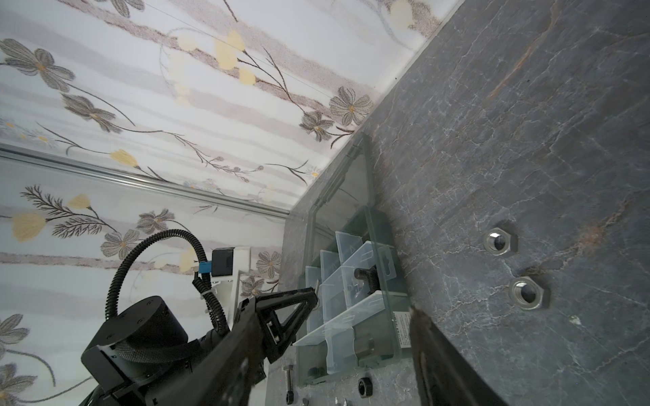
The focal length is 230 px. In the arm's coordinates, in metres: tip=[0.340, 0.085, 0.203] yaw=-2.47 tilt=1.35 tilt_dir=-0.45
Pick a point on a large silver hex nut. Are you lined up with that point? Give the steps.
Large silver hex nut: at (499, 241)
Spot straight below the gripper: (565, 339)
Offset right in the image ~ -0.015 m
Offset up in the image ~ 0.079 m
Image right, in the arm's axes = (cos(yaw), sin(yaw)) = (cos(-2.47), sin(-2.47)) = (-0.783, -0.622)
Image up, in the arm's axes = (-sin(yaw), cos(yaw)) = (0.622, -0.783)
Move = offset right * image right + offset up * image up = -0.015 * (-0.783, -0.622) + 0.079 * (0.622, -0.783) = (0.061, -0.053) m
New position = tip + move = (0.340, 0.085) + (0.061, -0.053) = (0.401, 0.032) m
Length of the move = sqrt(0.061**2 + (-0.053)**2) = 0.081 m
Lined up (within 0.02 m)? 0.081 >= 0.02, so no
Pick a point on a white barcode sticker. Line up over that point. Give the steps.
White barcode sticker: at (400, 316)
Spot straight below the gripper: (565, 339)
Offset right in the image ~ -0.134 m
Offset up in the image ~ 0.031 m
Image right, in the arm's axes = (cos(yaw), sin(yaw)) = (cos(-2.47), sin(-2.47)) = (-0.783, -0.622)
Image up, in the arm's axes = (-sin(yaw), cos(yaw)) = (0.622, -0.783)
Move = offset right * image right + offset up * image up = -0.134 * (-0.783, -0.622) + 0.031 * (0.622, -0.783) = (0.124, 0.059) m
New position = tip + move = (0.340, 0.085) + (0.124, 0.059) = (0.464, 0.144) m
Length of the move = sqrt(0.124**2 + 0.059**2) = 0.137 m
Lined up before moving (within 0.02 m)? 0.137 >= 0.02, so no
